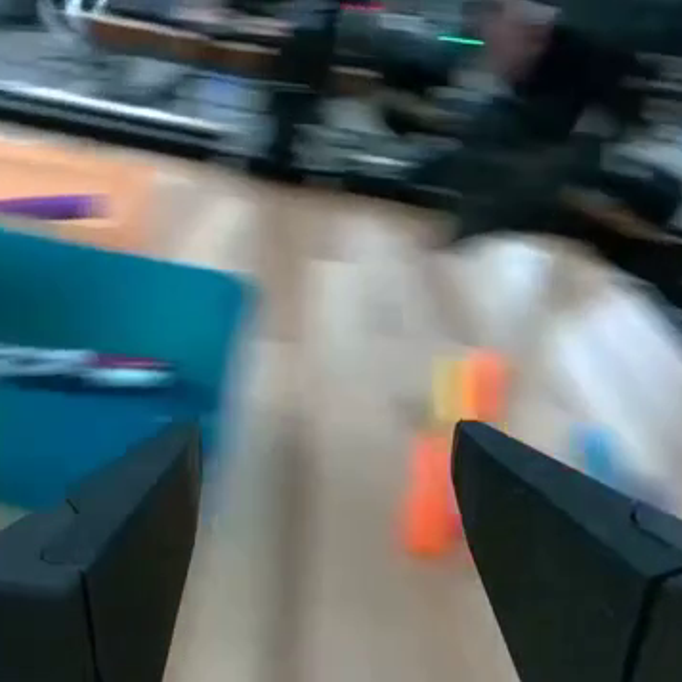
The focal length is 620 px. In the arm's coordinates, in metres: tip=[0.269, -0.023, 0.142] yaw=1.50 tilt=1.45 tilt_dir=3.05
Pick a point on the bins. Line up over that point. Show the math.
Bins: pixel (127, 425)
Going straight down, the gripper lands: below the image
Offset right in the image: about -0.055 m
Offset up in the image: about 0.099 m
Image right, in the arm's axes = (cos(yaw), sin(yaw)) = (cos(1.50), sin(1.50)) = (0.071, 0.997)
Image up, in the arm's axes = (-sin(yaw), cos(yaw)) = (-0.997, 0.071)
Move = offset right * image right + offset up * image up = -0.055 * (0.071, 0.997) + 0.099 * (-0.997, 0.071) = (-0.103, -0.048) m
Goal = tip + move = (0.269, -0.023) + (-0.103, -0.048) = (0.166, -0.071) m
Distance to move = sqrt((-0.103)^2 + (-0.048)^2) = 0.114 m
Lined up before moving (within 0.02 m)? 0.114 >= 0.02, so no
